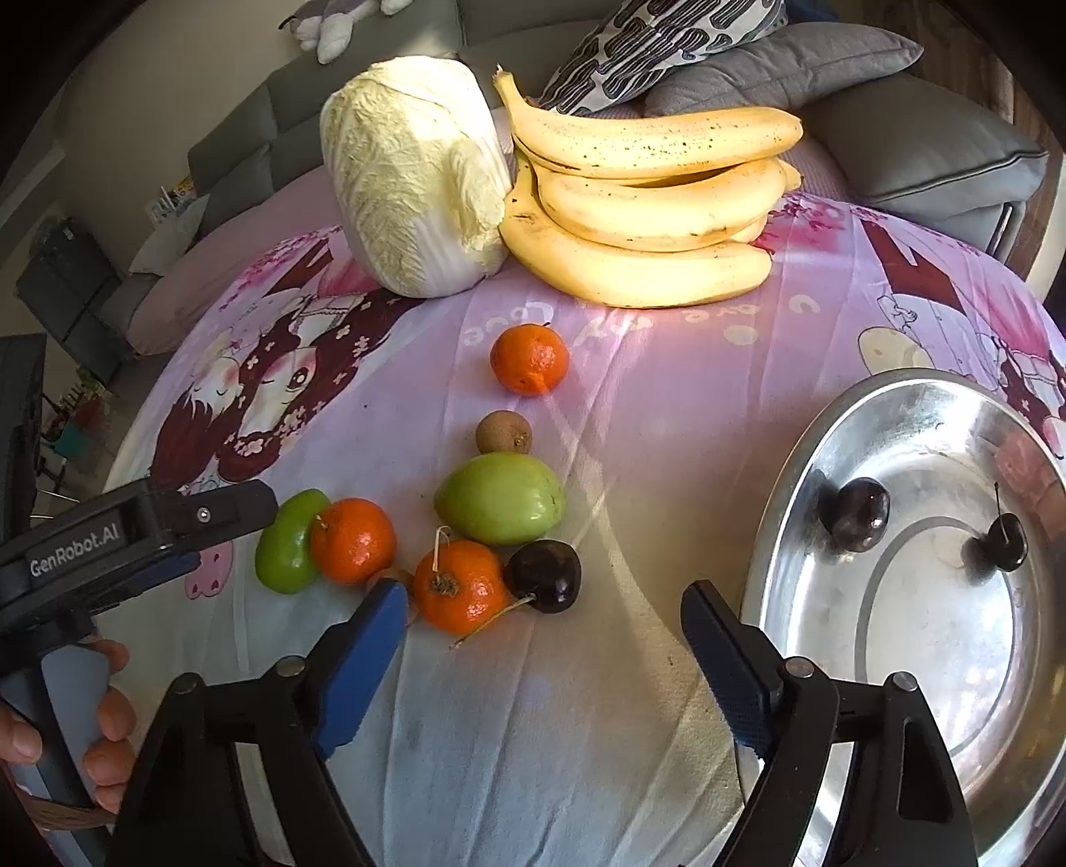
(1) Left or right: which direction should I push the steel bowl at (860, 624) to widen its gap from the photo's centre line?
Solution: right
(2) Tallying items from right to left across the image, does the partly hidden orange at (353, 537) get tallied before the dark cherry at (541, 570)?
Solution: no
